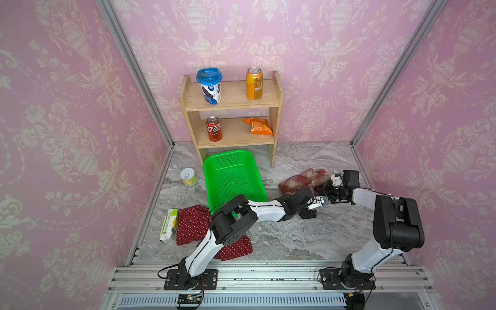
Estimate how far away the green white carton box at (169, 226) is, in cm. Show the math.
Physical size ~ 15.0 cm
Edge pixels: (166, 243), (172, 208)
Size in the image = sqrt((172 - 166)**2 + (243 - 208)**2) = 36 px
Focal length ~ 190 px
Distance from the camera = focal length * physical size / size in the image = 190 * 15.0 / 36 = 79.2 cm
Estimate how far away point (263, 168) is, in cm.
110.6
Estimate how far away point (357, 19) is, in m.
0.745
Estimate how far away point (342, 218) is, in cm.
91.6
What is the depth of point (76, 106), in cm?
60.8
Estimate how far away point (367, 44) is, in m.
0.810
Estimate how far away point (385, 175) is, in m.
0.996
